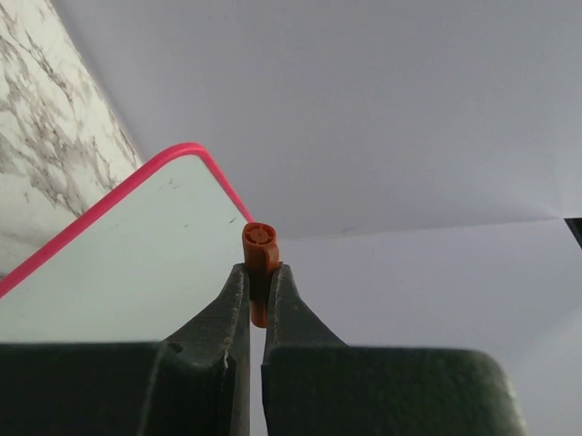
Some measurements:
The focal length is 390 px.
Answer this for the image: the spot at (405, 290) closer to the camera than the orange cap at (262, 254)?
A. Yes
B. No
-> B
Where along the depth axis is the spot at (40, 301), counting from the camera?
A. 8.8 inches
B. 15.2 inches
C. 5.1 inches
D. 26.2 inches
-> A
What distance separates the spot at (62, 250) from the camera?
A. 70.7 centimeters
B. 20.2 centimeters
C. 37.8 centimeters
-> B
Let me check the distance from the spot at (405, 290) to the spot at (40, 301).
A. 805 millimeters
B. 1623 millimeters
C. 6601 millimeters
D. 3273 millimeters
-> A
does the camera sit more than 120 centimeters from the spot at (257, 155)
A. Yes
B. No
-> B
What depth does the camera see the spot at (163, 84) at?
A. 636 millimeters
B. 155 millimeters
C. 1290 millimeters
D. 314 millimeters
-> A
